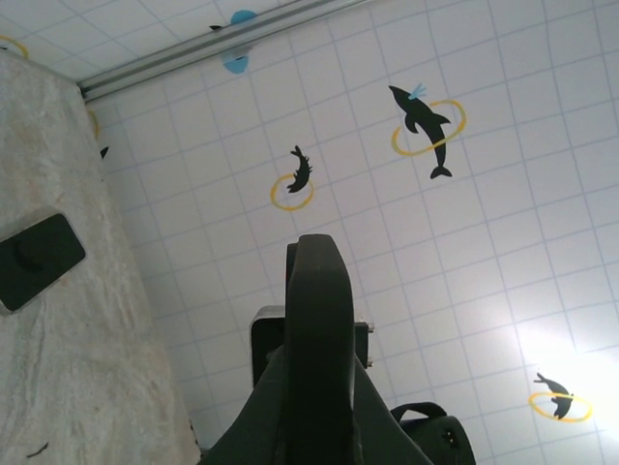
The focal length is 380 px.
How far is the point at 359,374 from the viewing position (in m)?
0.075

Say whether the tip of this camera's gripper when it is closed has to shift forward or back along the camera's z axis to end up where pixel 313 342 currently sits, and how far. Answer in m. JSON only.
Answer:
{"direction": "back", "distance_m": 0.030}

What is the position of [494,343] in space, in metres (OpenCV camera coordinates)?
(0.347, 0.203, 0.702)

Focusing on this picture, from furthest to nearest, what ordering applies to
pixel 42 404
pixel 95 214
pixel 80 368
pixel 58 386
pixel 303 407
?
pixel 95 214
pixel 80 368
pixel 58 386
pixel 42 404
pixel 303 407

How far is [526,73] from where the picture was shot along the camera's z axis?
25.51 inches

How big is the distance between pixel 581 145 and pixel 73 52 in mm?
859

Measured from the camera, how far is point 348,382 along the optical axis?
0.066m

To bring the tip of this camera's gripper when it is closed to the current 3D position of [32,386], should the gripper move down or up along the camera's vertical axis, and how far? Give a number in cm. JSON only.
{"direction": "down", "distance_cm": 12.9}

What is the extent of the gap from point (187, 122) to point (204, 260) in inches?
10.19

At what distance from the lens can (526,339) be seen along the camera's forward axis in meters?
0.697

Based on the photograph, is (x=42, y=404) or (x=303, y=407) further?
(x=42, y=404)

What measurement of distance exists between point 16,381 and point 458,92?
0.744 metres

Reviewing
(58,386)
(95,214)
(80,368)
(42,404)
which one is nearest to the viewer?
(42,404)

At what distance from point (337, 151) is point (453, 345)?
0.420m

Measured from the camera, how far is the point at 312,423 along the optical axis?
0.064m

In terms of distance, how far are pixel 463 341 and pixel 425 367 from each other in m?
0.087

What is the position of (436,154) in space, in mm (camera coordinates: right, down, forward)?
(229, -142, 674)

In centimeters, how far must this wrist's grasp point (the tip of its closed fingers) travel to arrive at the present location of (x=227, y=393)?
72.4

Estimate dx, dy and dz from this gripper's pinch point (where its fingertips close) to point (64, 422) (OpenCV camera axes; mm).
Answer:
(-279, 181, 331)

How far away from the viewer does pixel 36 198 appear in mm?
481

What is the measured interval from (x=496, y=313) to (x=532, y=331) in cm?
7.5

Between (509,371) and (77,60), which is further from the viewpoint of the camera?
(509,371)

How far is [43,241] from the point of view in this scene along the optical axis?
1.498 feet

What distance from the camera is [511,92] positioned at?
654 mm

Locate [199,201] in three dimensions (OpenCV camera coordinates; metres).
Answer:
(-0.205, -0.061, 0.715)

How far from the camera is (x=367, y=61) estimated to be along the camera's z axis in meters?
0.666

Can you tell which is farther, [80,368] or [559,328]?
[559,328]
